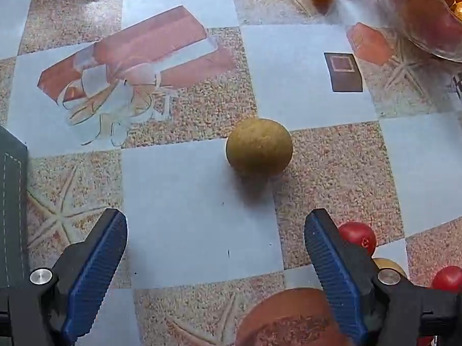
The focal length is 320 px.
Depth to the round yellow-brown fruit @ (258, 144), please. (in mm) The camera is separated from the round yellow-brown fruit @ (258, 144) by 122 mm.
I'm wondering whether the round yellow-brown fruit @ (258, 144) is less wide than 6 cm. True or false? True.
